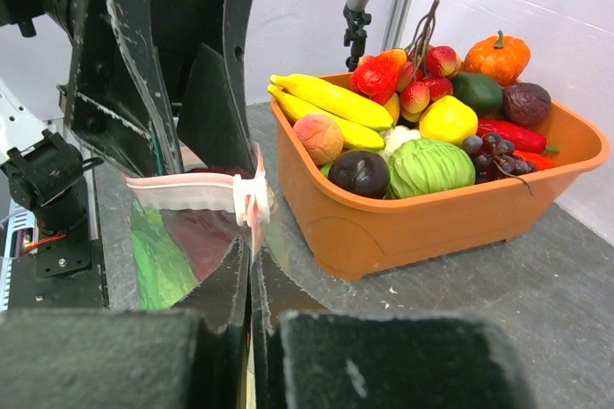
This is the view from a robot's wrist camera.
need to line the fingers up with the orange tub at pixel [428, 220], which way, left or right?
right
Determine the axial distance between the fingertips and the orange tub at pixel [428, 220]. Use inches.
around 6.4 inches
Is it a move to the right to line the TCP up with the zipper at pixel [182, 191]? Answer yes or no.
no
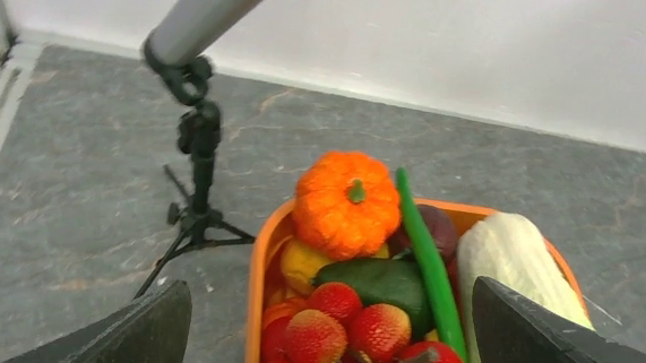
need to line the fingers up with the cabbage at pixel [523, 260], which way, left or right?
right
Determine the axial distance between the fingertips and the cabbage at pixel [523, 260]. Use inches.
around 4.2 inches
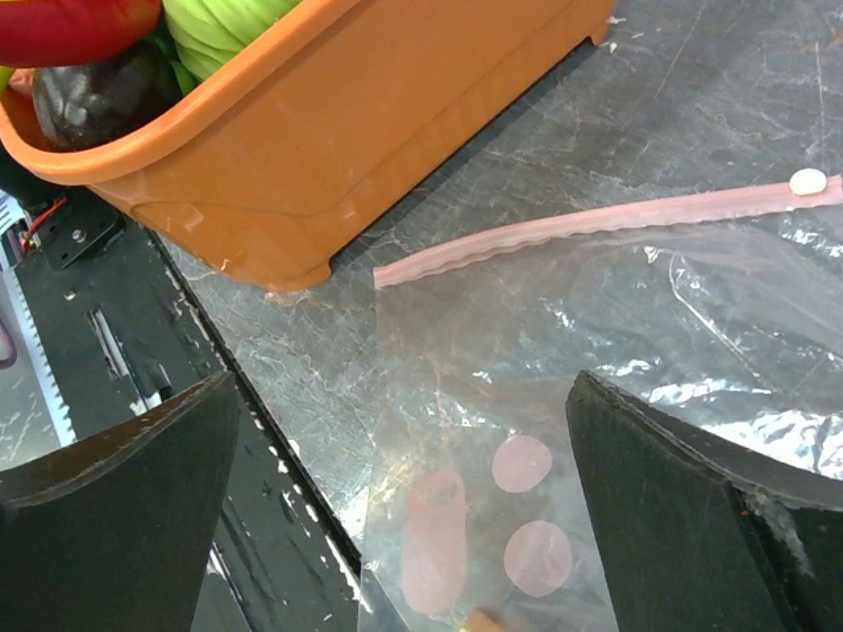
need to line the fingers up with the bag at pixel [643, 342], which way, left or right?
right
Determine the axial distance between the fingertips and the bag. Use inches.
around 3.8 inches
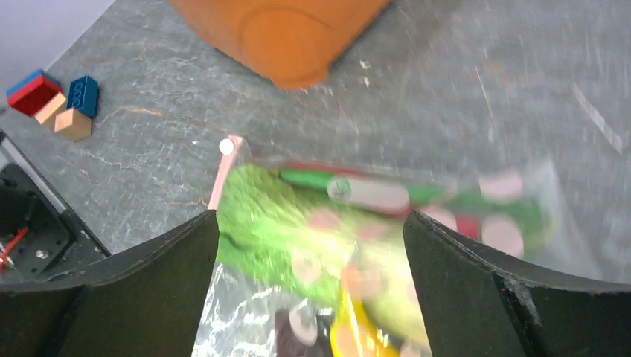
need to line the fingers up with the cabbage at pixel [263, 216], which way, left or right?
left
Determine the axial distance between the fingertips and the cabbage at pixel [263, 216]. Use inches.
around 2.4 inches
